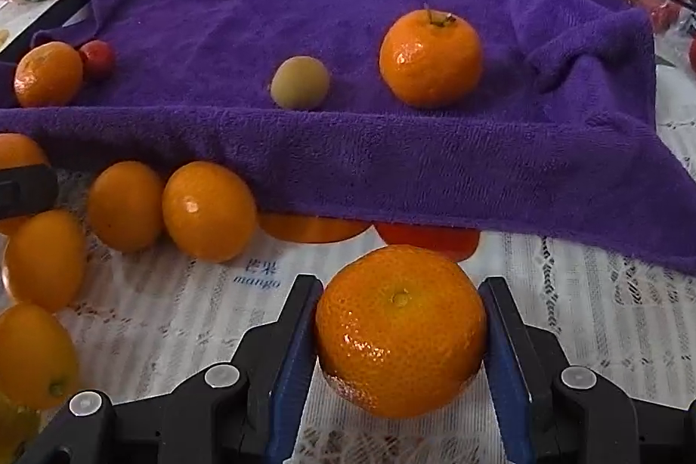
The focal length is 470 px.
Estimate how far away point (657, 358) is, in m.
0.126
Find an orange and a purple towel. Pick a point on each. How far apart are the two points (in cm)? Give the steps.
Orange: pixel (401, 329), depth ≈ 9.3 cm
Purple towel: pixel (552, 149), depth ≈ 14.3 cm
Difference in the image plane ≈ 6.3 cm
Depth difference = 14.3 - 9.3 = 5.0 cm
Distance = √(difference in the image plane² + depth difference²) = √(6.3² + 5.0²) = 8.0 cm
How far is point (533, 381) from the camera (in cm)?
7.6
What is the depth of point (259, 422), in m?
0.068
